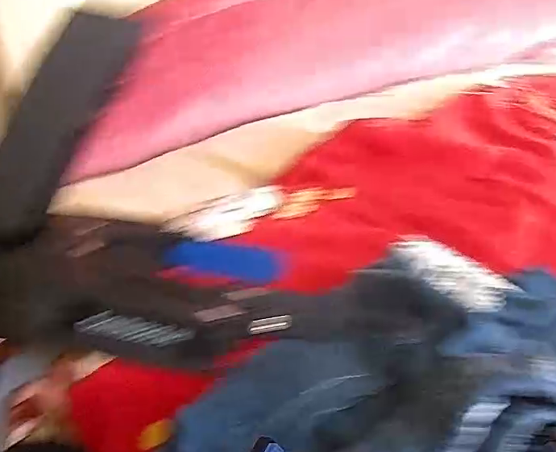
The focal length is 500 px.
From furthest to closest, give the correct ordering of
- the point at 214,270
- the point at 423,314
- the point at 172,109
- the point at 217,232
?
the point at 172,109
the point at 217,232
the point at 214,270
the point at 423,314

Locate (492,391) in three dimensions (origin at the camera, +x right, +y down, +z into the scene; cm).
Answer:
(6.9, 5.4, 14.4)

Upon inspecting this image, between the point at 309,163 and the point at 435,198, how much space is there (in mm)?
154

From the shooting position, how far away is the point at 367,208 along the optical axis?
40.9 centimetres

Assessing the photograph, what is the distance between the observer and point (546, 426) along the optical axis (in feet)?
0.462

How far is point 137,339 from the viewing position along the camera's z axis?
14.5cm

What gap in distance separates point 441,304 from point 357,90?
60.2 cm

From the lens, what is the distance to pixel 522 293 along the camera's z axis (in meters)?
0.241

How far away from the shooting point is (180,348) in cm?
14.7

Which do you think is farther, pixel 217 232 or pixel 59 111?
pixel 217 232

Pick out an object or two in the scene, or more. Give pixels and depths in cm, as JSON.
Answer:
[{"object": "pants", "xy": [472, 410], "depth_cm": 14.3}]

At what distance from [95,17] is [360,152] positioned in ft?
1.190

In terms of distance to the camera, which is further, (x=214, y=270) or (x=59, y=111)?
(x=214, y=270)

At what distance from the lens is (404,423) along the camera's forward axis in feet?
0.538

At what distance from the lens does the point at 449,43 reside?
0.751 m

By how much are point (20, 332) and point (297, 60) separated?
668 millimetres

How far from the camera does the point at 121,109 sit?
745mm

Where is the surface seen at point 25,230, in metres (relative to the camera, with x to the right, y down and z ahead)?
(-0.083, -0.003, 0.148)
